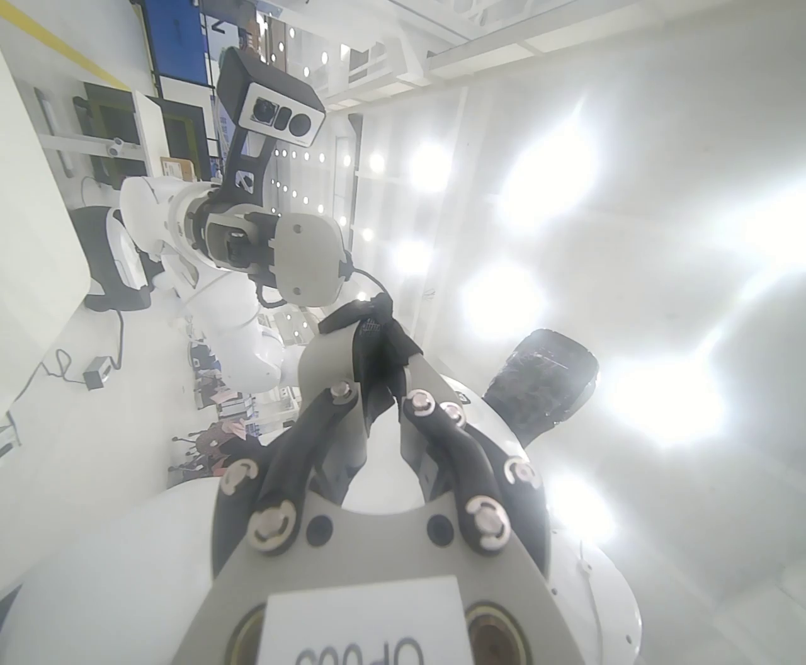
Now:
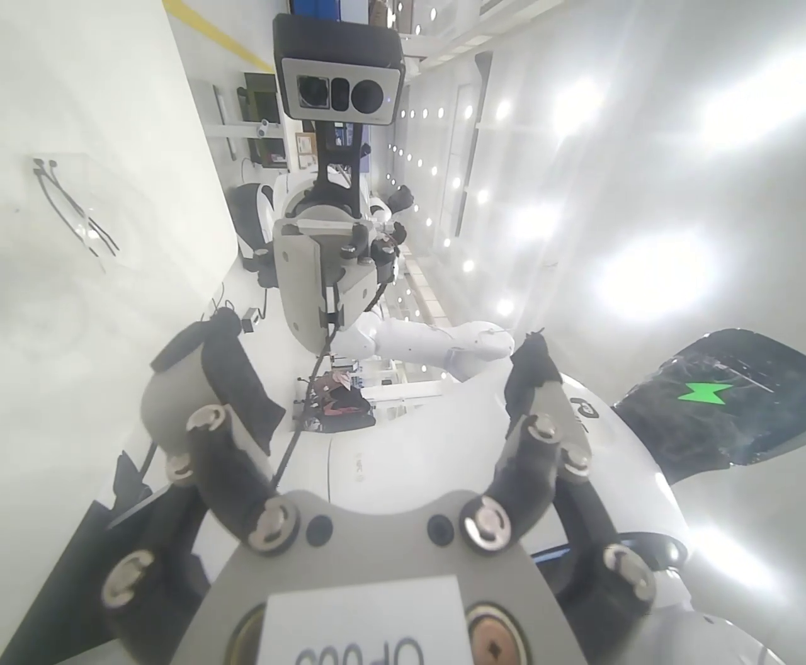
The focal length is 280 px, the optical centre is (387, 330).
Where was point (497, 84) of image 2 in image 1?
[369, 141]
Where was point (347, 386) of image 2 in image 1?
[242, 436]
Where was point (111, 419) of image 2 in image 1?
out of view
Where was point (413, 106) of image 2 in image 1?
[294, 148]
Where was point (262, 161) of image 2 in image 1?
[113, 182]
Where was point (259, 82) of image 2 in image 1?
[105, 95]
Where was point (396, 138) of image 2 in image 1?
[279, 175]
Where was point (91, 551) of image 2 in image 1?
out of view
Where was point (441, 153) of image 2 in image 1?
[325, 194]
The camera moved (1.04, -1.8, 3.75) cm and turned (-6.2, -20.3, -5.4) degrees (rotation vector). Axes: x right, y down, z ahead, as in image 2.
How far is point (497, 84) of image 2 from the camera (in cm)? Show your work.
Same point in image 1: (369, 141)
Lens distortion: small
With the camera's turn undone = (369, 141) rotated by (6.2, 20.3, 5.4) degrees = (496, 84)
Shift in x = 496 - 497 = -1 px, too small to triangulate
Depth ≈ 479.8 cm
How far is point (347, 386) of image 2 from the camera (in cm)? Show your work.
Same point in image 1: (242, 436)
Lens distortion: small
With the camera's turn undone = (242, 436) rotated by (6.2, 20.3, 5.4) degrees = (348, 385)
Shift in x = 348 - 347 = 1 px, too small to triangulate
Depth ≈ 423.6 cm
